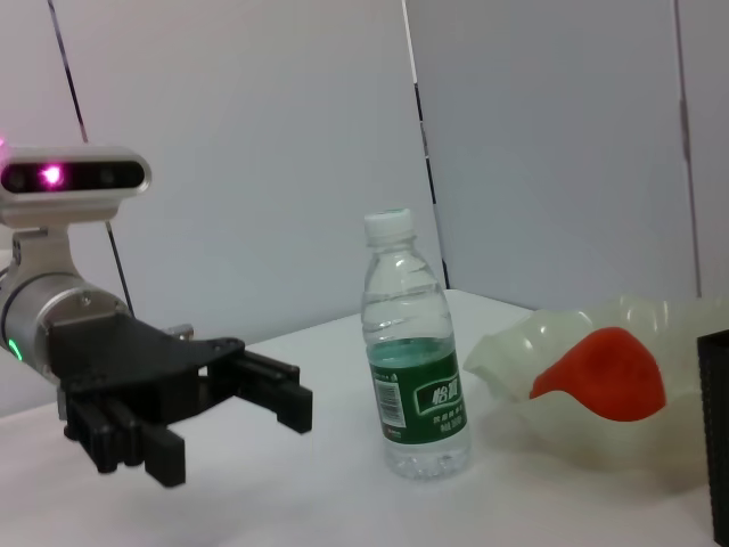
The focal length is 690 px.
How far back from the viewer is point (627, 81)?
588 millimetres

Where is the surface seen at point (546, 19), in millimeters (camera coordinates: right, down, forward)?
(164, -241, 656)

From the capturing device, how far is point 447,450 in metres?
0.455

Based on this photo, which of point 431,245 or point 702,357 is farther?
point 431,245

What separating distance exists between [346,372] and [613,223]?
29.4 centimetres

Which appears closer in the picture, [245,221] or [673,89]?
[673,89]

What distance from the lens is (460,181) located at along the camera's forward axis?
860 mm

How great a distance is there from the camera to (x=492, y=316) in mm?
793

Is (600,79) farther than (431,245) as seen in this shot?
No

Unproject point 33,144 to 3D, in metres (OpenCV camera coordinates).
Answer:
(-0.366, -0.142, 0.753)

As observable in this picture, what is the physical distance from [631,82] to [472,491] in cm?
36.6

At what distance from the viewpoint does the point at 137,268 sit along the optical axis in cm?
81.3

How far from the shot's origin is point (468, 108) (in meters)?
0.804

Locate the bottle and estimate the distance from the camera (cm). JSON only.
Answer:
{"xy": [414, 348], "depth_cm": 44.2}

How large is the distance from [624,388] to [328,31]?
0.581m

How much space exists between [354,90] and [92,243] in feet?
1.188

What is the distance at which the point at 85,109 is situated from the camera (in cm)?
76.8

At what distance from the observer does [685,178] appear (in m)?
0.562
